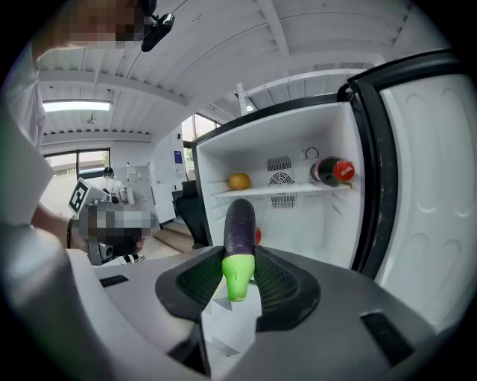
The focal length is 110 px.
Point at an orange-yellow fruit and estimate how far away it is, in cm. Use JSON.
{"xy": [240, 180], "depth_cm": 37.3}
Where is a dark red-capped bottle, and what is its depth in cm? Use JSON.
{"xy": [332, 170], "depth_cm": 16.1}
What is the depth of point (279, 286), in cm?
6.3
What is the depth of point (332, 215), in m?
0.29
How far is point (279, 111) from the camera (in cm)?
18.6
